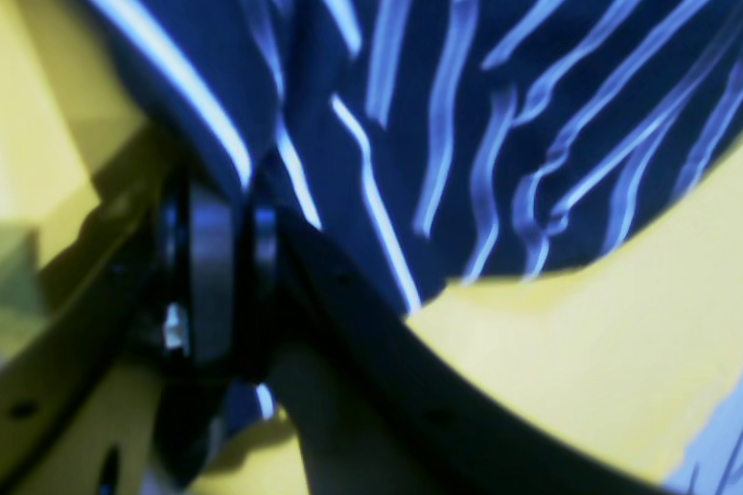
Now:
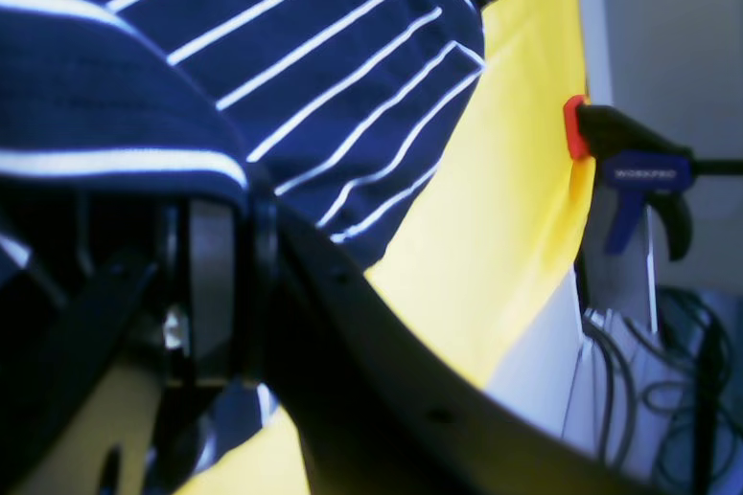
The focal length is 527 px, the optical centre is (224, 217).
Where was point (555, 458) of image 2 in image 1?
on the gripper
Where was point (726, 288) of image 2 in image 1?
out of view
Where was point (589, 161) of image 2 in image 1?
out of view
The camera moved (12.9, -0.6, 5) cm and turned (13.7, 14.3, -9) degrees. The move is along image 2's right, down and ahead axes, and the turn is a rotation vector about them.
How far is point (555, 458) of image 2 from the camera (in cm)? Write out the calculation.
In image 1: it moves with the camera, so can't triangulate
Depth ≈ 5.1 cm
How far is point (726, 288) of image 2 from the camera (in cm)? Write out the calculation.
In image 1: out of view, so can't triangulate
Depth ≈ 54.0 cm
